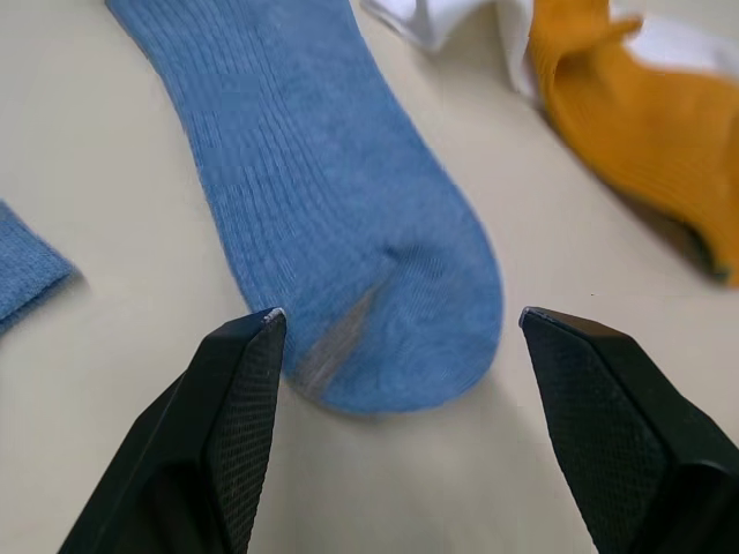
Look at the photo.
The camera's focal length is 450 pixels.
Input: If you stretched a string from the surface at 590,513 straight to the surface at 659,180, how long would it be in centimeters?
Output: 16.3
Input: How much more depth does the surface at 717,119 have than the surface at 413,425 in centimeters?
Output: 7.5
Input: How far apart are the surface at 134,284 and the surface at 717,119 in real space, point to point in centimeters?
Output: 24.4
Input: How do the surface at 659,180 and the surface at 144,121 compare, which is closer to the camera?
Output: surface at 144,121
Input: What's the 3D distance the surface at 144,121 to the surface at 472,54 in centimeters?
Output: 13.9
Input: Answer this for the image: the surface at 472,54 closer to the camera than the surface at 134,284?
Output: no
